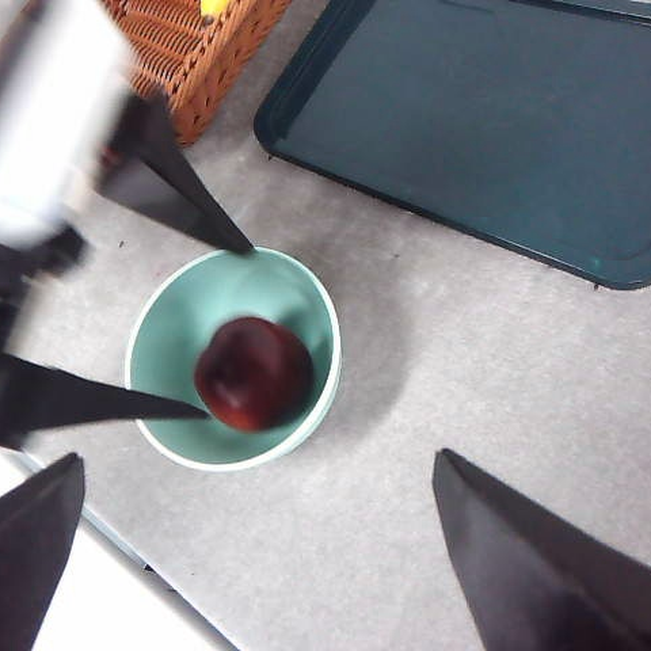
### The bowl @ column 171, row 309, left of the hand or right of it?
Left.

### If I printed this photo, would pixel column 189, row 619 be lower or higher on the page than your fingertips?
Lower.

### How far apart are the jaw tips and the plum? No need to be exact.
7 inches.

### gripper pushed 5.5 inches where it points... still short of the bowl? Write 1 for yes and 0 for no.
1

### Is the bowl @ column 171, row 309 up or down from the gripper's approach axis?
Down.

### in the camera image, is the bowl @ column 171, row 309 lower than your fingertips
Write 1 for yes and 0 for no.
0.

